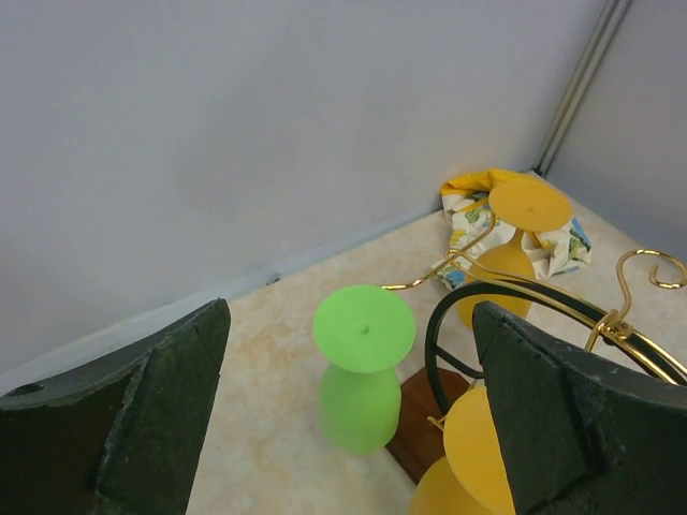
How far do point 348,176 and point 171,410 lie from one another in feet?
1.840

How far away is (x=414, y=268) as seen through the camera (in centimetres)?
68.3

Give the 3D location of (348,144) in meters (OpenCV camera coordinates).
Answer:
(-0.001, -0.162, 0.595)

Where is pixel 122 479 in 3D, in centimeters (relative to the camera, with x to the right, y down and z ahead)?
(-4.5, 4.4, 8.2)

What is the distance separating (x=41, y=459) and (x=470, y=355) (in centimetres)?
57.1

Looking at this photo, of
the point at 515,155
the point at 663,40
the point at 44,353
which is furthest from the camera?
the point at 515,155

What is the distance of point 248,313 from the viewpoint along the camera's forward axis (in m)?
0.605

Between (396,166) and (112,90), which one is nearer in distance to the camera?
(112,90)

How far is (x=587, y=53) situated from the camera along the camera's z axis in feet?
2.469

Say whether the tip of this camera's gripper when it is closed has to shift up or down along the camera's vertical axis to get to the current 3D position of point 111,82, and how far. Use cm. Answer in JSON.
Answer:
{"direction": "up", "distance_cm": 18.0}

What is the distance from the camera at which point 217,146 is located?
19.06 inches

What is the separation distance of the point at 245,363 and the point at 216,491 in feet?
0.507

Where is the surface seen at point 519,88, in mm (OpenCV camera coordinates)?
(297, -297, 728)

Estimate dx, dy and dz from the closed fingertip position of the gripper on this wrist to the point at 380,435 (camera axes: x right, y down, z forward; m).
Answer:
(0.028, 0.144, 0.236)

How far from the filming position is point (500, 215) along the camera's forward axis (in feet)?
1.261

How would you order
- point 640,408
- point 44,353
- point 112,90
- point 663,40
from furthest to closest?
point 663,40 > point 44,353 > point 112,90 > point 640,408

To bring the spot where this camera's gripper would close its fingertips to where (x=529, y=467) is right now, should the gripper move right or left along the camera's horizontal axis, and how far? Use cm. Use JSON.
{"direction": "right", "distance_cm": 4.4}

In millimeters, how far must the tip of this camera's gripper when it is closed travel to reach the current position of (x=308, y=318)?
466

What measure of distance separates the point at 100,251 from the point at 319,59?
34.0 cm

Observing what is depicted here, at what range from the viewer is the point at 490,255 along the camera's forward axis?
451 millimetres

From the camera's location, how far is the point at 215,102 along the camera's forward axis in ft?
1.470

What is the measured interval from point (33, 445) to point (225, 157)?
47.6 cm

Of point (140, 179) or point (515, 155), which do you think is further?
point (515, 155)

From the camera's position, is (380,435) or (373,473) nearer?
(380,435)

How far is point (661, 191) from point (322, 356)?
67.9 centimetres

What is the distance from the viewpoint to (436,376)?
0.469 meters

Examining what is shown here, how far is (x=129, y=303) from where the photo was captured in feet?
1.841
